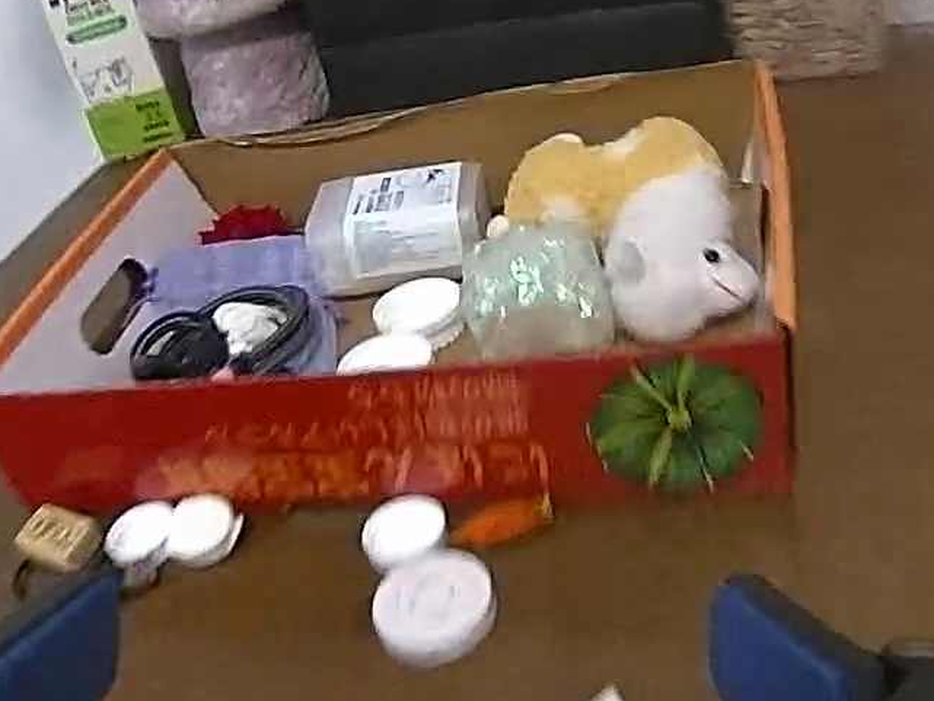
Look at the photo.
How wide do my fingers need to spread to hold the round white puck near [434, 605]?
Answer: 4.1 cm
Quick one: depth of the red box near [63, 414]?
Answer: 41.1 cm
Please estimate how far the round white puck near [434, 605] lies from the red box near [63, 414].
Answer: 16.8 cm
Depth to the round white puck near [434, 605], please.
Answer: 34.9 cm
